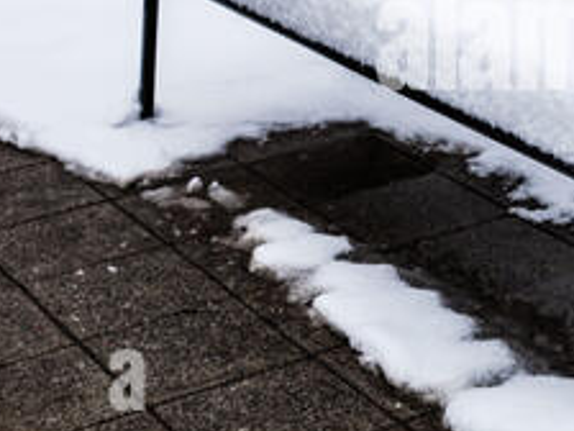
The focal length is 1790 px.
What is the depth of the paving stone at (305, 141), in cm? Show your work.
Opposite edges: (227, 153), (365, 124)
Actual size ≈ 36.5 cm
Apparent size = √((365 - 227)² + (153 - 124)²) = 141 px
Depth = focal length × actual size / apparent size = 1790 × 36.5 / 141 = 463.4 cm
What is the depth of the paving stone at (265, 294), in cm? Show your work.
Opposite edges: (201, 242), (325, 350)
Actual size ≈ 34.3 cm
Apparent size = √((325 - 201)² + (350 - 242)²) = 164 px
Depth = focal length × actual size / apparent size = 1790 × 34.3 / 164 = 374.4 cm
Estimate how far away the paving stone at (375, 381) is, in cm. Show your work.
Opposite edges: (332, 346), (434, 417)
Actual size ≈ 23.4 cm
Apparent size = √((434 - 332)² + (417 - 346)²) = 124 px
Depth = focal length × actual size / apparent size = 1790 × 23.4 / 124 = 337.8 cm
